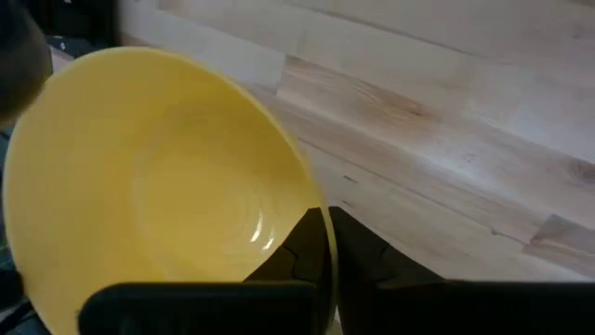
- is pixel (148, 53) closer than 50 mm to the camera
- No
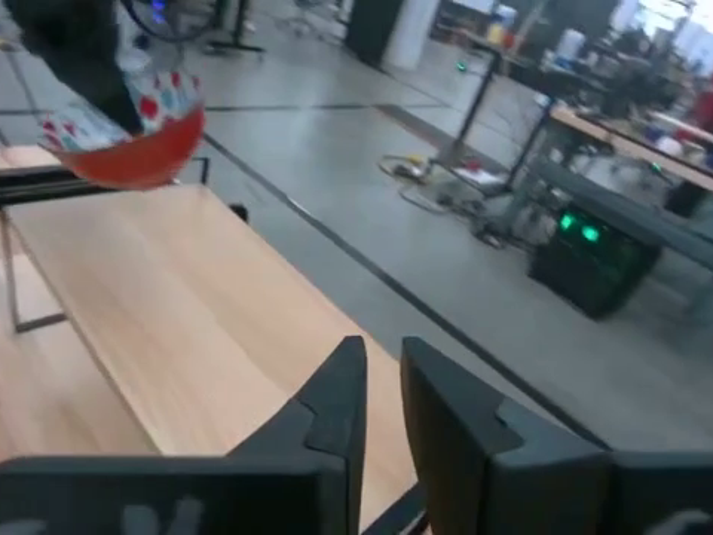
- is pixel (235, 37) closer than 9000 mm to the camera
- Yes
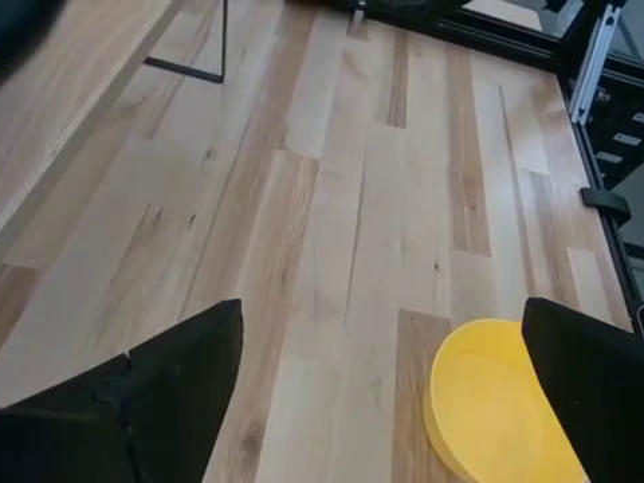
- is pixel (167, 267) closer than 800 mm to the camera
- Yes
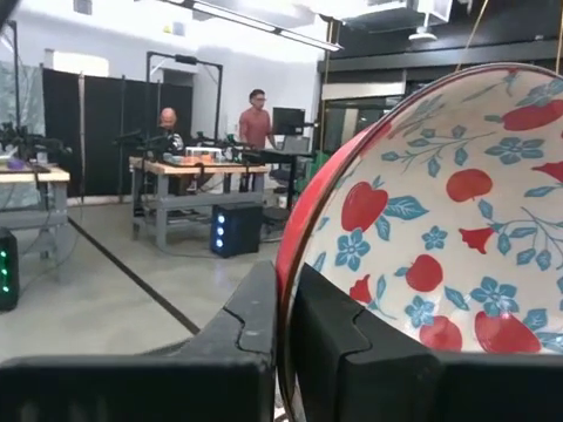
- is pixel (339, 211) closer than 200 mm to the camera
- Yes
